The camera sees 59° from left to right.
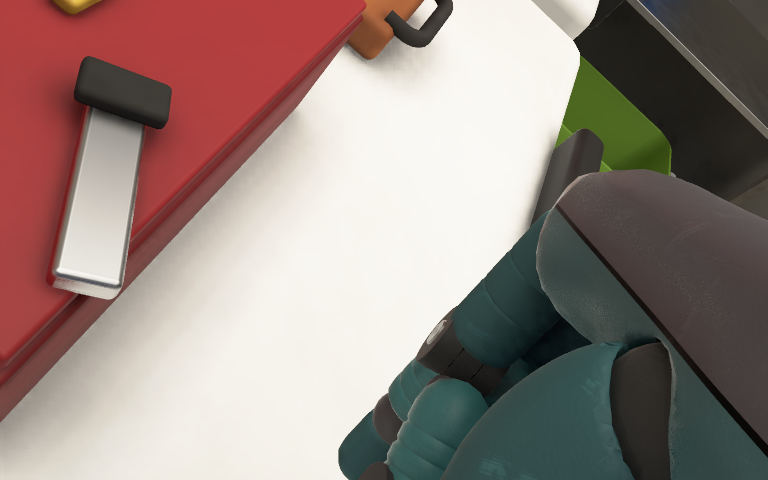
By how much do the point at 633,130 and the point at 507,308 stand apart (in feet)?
6.097

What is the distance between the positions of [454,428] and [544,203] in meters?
0.332

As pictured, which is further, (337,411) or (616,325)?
(337,411)

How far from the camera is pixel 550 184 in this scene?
0.459 metres

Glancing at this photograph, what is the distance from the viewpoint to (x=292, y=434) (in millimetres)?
252

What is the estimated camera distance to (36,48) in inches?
7.31

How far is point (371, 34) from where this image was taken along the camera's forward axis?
390mm

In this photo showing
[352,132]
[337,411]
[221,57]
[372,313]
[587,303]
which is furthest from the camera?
[352,132]

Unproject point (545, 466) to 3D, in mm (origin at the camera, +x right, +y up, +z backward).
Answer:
(19, -26, -80)

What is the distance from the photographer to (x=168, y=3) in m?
0.225

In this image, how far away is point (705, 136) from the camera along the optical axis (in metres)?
2.475

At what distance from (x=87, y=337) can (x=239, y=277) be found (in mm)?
65

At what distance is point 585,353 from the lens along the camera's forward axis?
86 millimetres

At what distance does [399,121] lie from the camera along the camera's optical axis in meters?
0.394

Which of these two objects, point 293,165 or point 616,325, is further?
point 293,165

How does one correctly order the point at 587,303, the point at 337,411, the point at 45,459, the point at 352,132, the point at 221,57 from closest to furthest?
the point at 587,303 → the point at 45,459 → the point at 221,57 → the point at 337,411 → the point at 352,132

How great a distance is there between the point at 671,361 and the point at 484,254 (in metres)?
0.300

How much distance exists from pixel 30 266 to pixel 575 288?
0.120 m

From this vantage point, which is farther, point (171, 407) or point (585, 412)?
point (171, 407)

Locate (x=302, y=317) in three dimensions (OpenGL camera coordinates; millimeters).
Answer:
(-34, -32, -282)

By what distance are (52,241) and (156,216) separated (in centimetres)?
3.1

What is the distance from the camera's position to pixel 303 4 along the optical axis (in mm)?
269

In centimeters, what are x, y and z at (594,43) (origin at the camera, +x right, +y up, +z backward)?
(74.4, 69.4, -240.9)
